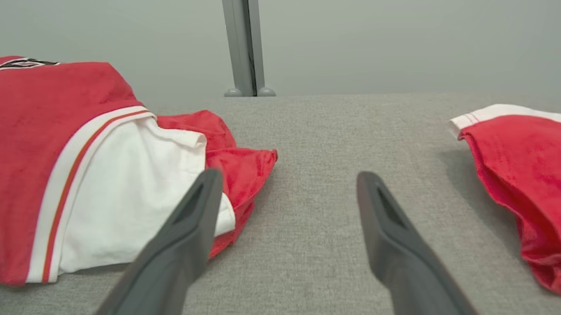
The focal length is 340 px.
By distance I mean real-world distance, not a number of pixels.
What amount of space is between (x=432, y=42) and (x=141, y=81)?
0.57 metres

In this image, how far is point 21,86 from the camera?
0.753 ft

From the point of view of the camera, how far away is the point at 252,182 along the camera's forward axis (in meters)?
0.22

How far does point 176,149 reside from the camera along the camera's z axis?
0.24m

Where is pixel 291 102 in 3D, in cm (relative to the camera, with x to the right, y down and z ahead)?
(1.3, -6.5, 39.8)

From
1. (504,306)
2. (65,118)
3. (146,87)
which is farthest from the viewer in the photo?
(146,87)

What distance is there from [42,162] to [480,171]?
0.922 ft

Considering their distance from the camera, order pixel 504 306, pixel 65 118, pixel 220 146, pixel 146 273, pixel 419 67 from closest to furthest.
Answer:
pixel 146 273
pixel 504 306
pixel 65 118
pixel 220 146
pixel 419 67

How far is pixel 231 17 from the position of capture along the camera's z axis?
62.2cm

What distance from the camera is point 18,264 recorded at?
0.635ft

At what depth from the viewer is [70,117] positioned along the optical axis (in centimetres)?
23.1

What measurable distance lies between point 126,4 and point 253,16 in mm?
230

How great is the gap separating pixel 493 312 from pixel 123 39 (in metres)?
0.71

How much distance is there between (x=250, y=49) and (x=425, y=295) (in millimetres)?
654

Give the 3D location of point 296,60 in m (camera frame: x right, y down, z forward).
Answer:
(0.030, -0.188, 0.653)

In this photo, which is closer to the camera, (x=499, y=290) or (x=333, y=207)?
(x=499, y=290)

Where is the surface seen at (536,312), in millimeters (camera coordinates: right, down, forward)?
(136, 83, 171)

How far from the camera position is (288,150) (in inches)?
11.70

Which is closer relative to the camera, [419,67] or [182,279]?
[182,279]

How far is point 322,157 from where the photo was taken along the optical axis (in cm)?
28.6

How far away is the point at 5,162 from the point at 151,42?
51.0cm

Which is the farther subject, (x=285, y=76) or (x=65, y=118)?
(x=285, y=76)

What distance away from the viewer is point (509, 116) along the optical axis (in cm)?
24.3
